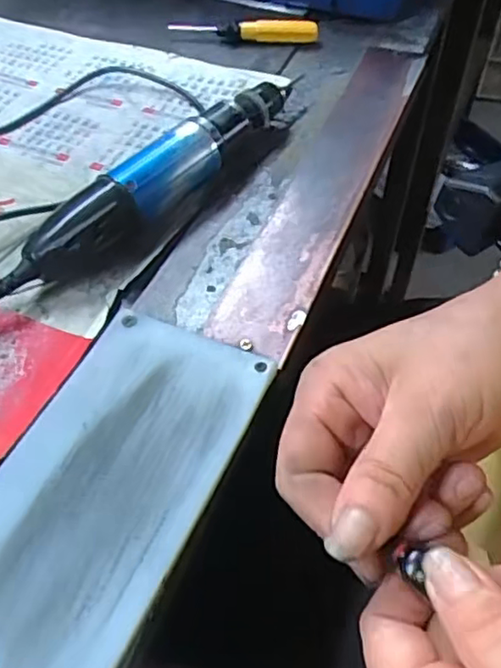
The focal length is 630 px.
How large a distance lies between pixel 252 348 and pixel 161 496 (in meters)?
0.093

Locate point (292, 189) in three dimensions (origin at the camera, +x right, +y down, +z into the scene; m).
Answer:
(0.027, -0.094, 0.408)

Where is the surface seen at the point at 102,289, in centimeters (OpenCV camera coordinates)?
(-8.6, -2.6, 36.3)

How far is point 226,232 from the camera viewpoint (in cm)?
39.1

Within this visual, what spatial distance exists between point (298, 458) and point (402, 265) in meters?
0.975

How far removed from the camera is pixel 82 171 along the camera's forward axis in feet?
1.434

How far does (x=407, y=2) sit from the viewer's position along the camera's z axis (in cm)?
53.2

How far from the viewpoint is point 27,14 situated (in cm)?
59.2

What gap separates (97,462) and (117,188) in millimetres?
161

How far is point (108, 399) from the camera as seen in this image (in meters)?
0.311

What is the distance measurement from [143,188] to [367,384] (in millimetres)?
206

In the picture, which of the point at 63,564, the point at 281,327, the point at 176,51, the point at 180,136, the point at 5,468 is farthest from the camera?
the point at 176,51

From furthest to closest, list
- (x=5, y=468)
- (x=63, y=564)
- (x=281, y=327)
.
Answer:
(x=281, y=327) > (x=5, y=468) > (x=63, y=564)

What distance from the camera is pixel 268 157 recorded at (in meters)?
0.436

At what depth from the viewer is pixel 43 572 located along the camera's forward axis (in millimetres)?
257

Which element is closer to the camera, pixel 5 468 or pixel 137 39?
pixel 5 468

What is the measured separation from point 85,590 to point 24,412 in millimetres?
98

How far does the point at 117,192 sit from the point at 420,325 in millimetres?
206

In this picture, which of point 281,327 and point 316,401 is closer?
point 316,401

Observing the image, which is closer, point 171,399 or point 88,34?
point 171,399

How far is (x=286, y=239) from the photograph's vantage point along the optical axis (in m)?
0.380

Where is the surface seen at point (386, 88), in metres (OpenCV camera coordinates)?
(0.105, -0.188, 0.482)

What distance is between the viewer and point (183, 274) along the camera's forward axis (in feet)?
1.213
